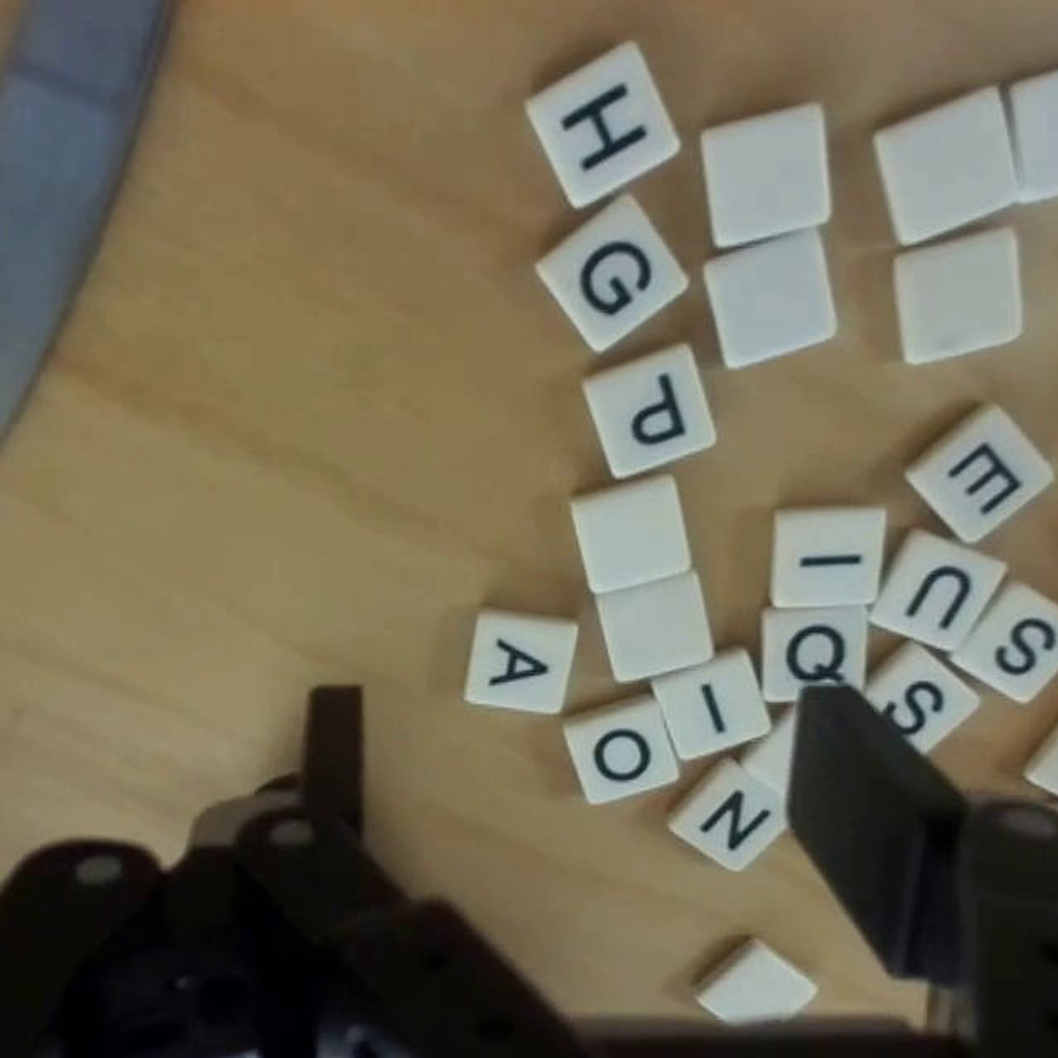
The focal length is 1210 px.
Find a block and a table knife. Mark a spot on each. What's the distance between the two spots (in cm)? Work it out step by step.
Block: pixel (522, 663), depth ≈ 22.6 cm
Table knife: pixel (19, 249), depth ≈ 20.0 cm
Offset across the image ≈ 11.1 cm
Depth offset = 22.6 - 20.0 = 2.6 cm
Straight-line distance = √(offset across the image² + depth offset²) = √(11.1² + 2.6²) = 11.4 cm
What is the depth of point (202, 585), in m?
0.226
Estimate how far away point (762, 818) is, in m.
0.236
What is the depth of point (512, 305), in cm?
20.4
